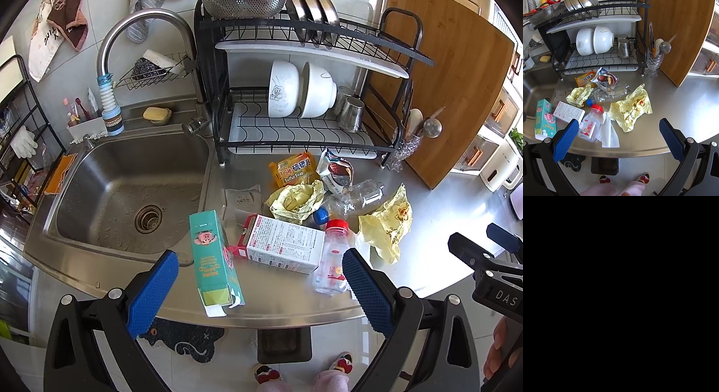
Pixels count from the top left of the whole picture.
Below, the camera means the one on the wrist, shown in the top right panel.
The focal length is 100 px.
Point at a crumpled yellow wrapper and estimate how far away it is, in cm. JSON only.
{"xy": [631, 110], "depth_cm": 28.8}
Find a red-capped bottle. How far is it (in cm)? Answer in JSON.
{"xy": [590, 123], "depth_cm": 27.5}
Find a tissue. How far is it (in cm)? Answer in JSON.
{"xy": [608, 135], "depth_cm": 29.9}
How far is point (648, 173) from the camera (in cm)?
76.3
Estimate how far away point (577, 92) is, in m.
0.34
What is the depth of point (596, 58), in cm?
46.9
